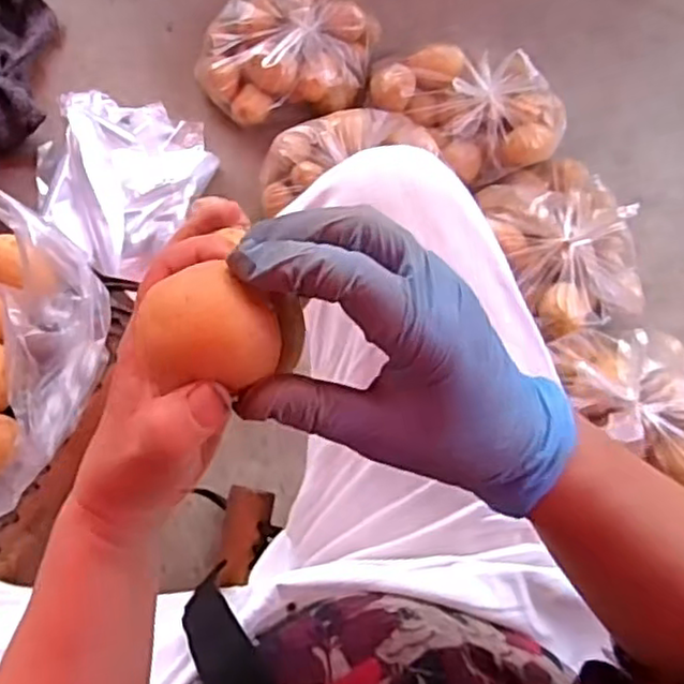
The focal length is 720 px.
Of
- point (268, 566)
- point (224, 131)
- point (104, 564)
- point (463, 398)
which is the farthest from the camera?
point (224, 131)

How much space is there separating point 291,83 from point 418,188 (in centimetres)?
53.5

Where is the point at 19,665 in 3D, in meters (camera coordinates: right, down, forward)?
(-0.137, 0.134, 0.311)

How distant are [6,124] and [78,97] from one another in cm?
13.6

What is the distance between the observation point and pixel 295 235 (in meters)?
0.267

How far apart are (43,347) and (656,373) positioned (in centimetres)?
67.6

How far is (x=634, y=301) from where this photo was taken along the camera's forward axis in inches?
36.64

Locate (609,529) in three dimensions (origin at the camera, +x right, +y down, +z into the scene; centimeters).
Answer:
(10.6, 7.3, 32.4)

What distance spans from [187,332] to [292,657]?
226 mm

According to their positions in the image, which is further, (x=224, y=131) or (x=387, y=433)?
(x=224, y=131)

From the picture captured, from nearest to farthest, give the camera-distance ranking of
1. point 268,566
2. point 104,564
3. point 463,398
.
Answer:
point 463,398, point 104,564, point 268,566

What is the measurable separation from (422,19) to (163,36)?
0.400 metres

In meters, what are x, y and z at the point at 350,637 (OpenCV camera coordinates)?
(0.001, 0.152, 0.410)

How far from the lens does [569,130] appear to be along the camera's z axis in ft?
3.436

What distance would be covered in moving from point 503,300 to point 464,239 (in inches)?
1.88

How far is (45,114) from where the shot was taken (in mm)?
963

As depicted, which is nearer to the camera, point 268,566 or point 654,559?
point 654,559

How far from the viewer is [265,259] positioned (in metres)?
0.257

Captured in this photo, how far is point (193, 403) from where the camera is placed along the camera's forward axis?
0.259 metres

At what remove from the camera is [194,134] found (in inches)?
39.22

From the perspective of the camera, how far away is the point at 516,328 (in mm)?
502

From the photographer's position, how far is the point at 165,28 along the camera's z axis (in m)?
1.021

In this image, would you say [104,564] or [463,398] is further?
[104,564]
